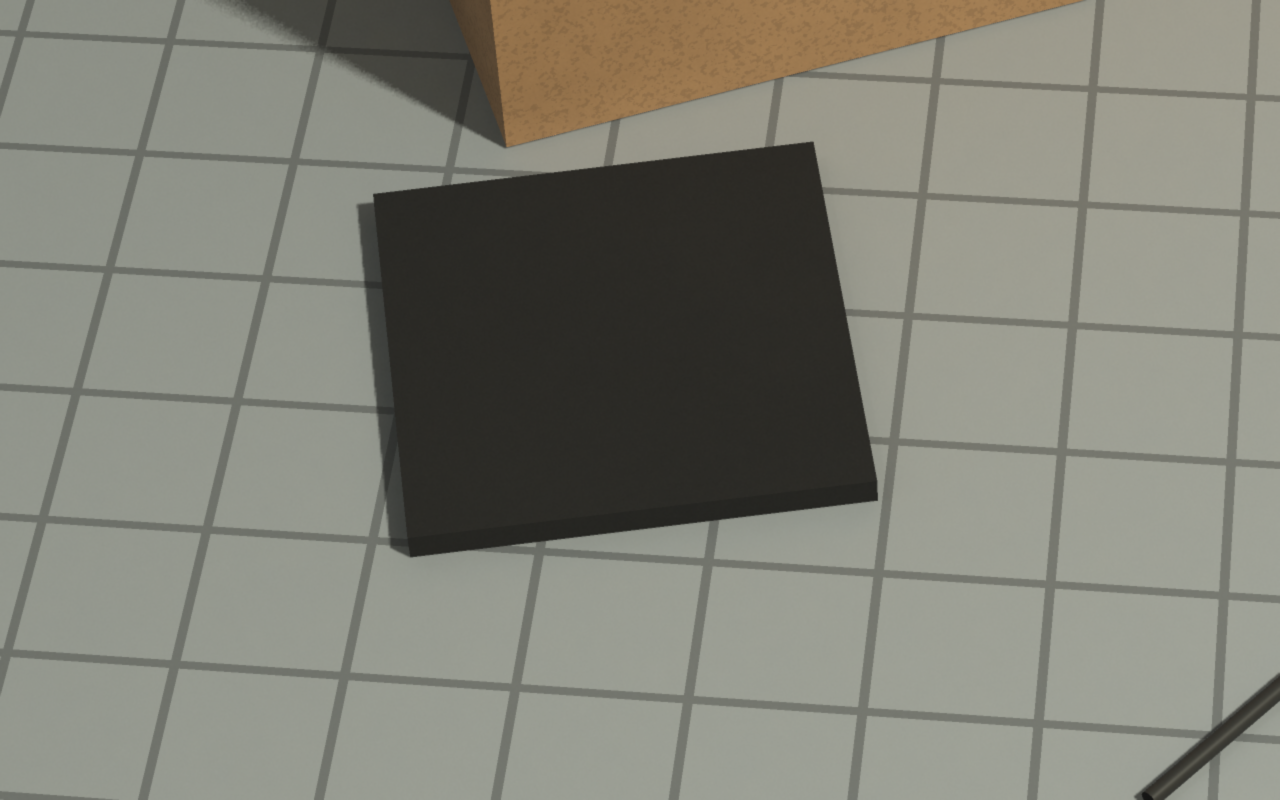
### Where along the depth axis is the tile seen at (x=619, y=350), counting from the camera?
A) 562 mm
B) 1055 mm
B

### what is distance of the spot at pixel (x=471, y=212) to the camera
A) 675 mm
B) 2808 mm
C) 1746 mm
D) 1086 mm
D

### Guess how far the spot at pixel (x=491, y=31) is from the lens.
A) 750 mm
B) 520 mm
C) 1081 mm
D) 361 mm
C

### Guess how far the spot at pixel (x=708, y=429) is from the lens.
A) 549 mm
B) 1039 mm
B

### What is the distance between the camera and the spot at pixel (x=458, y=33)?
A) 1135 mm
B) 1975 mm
A

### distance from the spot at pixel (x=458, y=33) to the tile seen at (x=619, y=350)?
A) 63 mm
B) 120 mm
B

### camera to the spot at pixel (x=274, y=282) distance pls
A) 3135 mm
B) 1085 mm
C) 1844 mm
B

